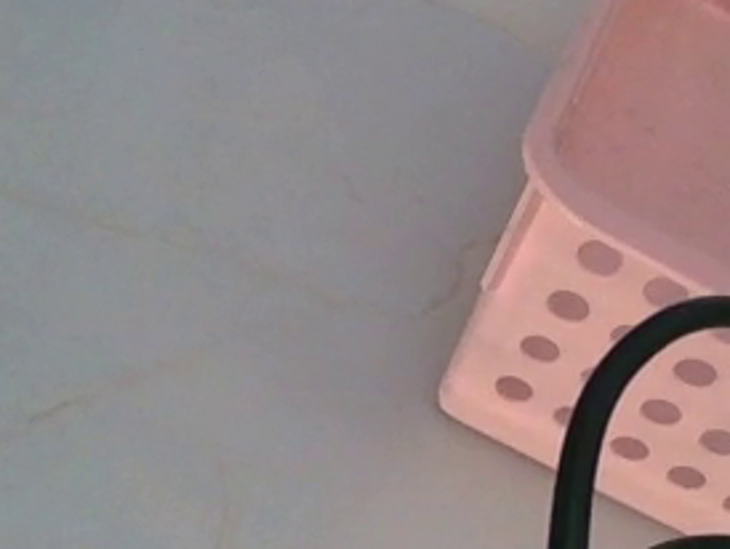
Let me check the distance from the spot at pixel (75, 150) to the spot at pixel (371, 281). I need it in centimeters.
approx. 8.1 centimetres
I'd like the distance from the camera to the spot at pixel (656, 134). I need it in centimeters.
approx. 35.2 centimetres
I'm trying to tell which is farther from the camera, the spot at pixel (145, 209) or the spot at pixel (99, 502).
the spot at pixel (145, 209)
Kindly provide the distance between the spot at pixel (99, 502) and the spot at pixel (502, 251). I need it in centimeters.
approx. 9.4 centimetres
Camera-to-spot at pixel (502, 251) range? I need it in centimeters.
approx. 20.6 centimetres
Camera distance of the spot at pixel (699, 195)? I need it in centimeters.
approx. 33.6 centimetres
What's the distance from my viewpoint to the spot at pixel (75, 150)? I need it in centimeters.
approx. 28.0 centimetres
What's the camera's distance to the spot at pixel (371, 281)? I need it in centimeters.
approx. 27.5 centimetres
